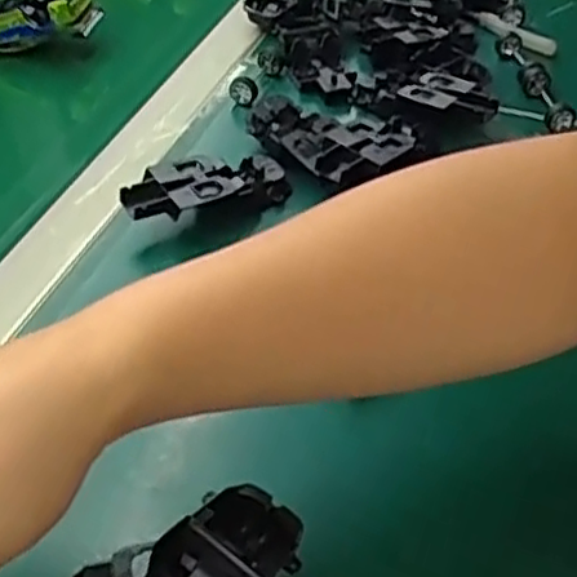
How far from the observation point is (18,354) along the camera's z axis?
0.861 ft

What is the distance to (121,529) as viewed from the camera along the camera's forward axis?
1.175 feet

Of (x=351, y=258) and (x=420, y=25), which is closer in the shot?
(x=351, y=258)

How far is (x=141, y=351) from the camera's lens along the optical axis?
10.44 inches

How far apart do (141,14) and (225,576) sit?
1.954 feet

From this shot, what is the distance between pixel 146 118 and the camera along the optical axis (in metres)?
0.553

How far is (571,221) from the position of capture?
29.5 cm

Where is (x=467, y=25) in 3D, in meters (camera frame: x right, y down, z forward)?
(0.137, -0.201, 0.637)

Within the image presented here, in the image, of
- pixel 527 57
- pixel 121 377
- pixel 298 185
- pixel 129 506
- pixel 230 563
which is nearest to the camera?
pixel 121 377

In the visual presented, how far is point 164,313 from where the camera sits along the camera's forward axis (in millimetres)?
269

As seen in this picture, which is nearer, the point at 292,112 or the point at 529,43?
the point at 292,112

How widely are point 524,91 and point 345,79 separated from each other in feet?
0.413

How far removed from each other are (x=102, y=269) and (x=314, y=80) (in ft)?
0.722

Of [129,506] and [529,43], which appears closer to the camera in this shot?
[129,506]

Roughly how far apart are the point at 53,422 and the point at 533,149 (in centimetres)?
19.8

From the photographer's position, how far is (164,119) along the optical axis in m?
0.567

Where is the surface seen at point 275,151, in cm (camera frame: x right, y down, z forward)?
(-0.8, -8.4, 51.5)

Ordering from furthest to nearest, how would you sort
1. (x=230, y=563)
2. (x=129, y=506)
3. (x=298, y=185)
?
(x=298, y=185)
(x=129, y=506)
(x=230, y=563)

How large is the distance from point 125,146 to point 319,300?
0.293m

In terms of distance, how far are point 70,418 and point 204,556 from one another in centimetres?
8.9

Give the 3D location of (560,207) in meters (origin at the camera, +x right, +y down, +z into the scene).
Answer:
(0.096, -0.029, 0.299)

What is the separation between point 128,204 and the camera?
1.550 feet

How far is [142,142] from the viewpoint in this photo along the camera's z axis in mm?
549
